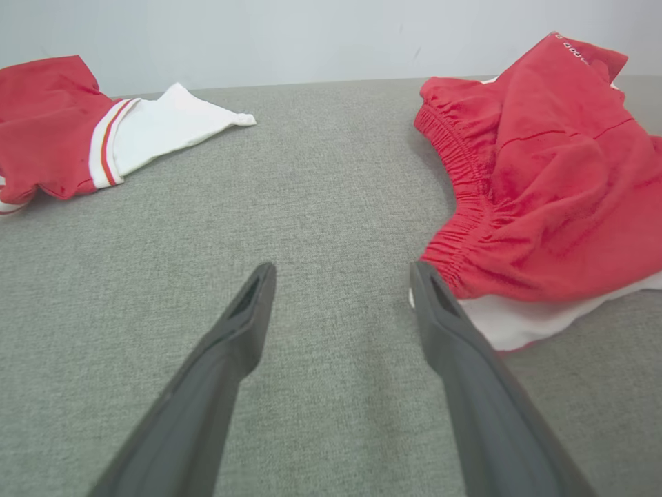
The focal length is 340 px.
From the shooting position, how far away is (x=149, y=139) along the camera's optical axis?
276 millimetres

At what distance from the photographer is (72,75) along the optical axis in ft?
1.142

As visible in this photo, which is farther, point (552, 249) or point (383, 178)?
point (383, 178)

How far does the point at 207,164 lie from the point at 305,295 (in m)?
0.142

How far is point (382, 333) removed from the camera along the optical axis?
0.161 meters

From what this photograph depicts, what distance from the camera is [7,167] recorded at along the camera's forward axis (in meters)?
0.208

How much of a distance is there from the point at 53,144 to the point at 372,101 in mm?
273

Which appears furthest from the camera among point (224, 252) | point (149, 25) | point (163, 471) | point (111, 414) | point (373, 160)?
point (149, 25)

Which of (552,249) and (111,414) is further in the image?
(552,249)

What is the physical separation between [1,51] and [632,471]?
81.6 cm

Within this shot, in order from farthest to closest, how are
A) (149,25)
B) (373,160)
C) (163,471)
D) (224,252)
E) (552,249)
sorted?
(149,25)
(373,160)
(224,252)
(552,249)
(163,471)

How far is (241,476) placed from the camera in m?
0.124

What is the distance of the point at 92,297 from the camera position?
0.578ft

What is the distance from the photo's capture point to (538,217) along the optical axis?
0.153 meters

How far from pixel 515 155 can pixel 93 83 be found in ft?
1.344

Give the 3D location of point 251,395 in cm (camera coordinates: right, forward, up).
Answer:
(-3.4, 14.3, -6.4)

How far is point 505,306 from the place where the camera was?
6.18 inches

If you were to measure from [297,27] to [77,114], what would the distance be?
1.229 ft

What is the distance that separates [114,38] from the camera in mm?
511

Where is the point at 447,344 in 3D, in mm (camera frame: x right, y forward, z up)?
(29, 80, -23)

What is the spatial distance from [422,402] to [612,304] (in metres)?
0.121

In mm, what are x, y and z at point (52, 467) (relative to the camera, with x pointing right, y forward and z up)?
(-110, 125, -86)

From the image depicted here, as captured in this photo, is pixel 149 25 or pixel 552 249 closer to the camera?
pixel 552 249
